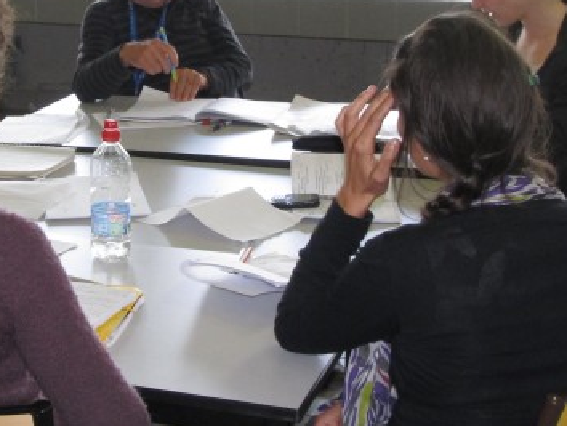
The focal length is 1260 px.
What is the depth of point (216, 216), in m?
2.416
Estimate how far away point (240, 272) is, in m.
2.119
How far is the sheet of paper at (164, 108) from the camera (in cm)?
326.0
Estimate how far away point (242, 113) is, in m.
3.223
